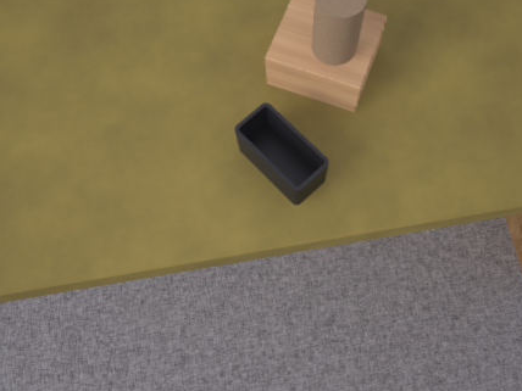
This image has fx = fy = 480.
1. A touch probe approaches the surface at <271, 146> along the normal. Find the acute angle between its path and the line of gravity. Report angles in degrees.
roughly 0°
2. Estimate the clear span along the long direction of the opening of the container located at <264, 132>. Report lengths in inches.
roughly 2.5 inches
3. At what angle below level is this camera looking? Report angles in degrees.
roughly 70°
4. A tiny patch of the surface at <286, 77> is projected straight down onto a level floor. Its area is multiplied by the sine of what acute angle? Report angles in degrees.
roughly 0°
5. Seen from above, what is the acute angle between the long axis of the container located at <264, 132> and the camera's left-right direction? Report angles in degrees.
roughly 48°
